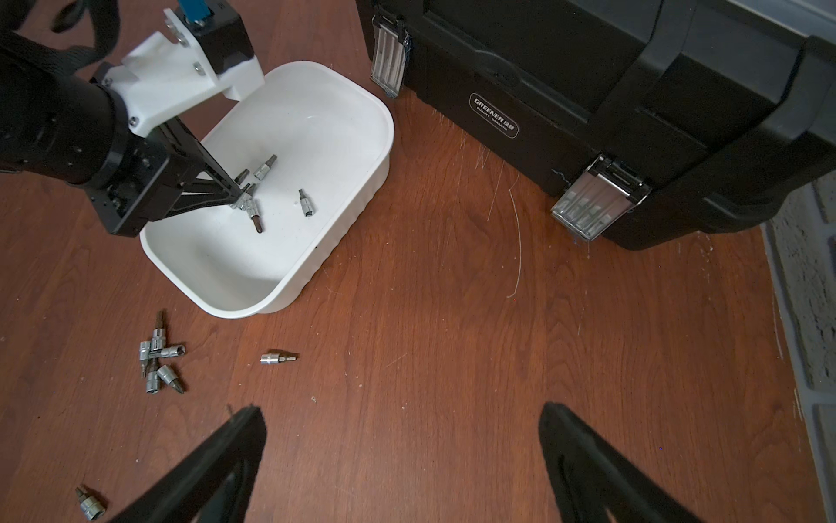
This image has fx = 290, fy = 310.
The big black toolbox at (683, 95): lateral and vertical shift needed to align the TCP, in inches?
right by 6.4, up by 3.6
Tell me the along-axis distance from the gripper's tips to the big black toolbox. Use inches. Digits only.
5.3
What's the forward offset of the white storage box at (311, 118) from the fingertips along the tool axis, in inches? Digits only.
13.3
